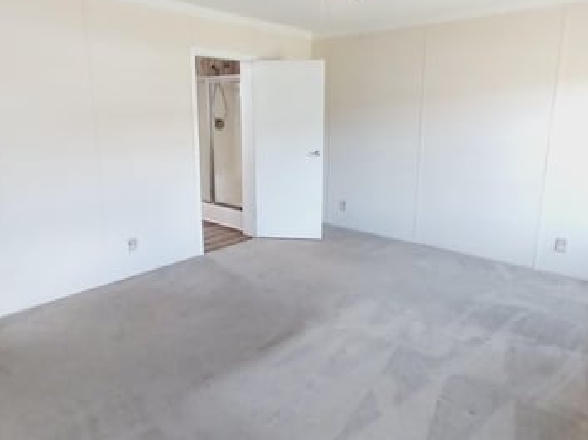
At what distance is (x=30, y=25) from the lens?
3.01 meters

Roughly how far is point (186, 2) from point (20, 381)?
3.14 m

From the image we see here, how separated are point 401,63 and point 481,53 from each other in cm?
85

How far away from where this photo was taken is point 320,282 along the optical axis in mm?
3775

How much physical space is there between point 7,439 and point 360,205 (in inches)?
158

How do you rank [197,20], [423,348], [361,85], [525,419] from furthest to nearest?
[361,85] → [197,20] → [423,348] → [525,419]

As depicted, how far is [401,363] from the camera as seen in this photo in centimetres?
258

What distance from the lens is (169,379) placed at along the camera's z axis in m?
2.46

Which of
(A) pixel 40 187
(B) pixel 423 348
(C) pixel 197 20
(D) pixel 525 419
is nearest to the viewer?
(D) pixel 525 419

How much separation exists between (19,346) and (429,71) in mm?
4157

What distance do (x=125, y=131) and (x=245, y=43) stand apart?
1644 mm

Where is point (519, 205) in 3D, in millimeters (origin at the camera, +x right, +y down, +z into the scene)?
(2113, -141, 4011)

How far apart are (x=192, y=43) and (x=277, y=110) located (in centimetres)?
114

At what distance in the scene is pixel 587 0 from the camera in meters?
3.33

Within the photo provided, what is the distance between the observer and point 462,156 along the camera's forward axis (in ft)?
14.0

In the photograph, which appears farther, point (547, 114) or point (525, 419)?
point (547, 114)

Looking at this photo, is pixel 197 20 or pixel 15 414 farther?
pixel 197 20

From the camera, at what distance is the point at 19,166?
123 inches

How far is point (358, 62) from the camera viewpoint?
16.2 ft

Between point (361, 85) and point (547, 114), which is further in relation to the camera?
point (361, 85)

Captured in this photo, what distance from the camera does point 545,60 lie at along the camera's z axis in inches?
142

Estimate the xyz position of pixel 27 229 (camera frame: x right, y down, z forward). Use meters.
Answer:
(-1.93, 0.06, 3.23)

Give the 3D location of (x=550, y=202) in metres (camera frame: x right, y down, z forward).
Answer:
(2.30, -0.16, 3.82)
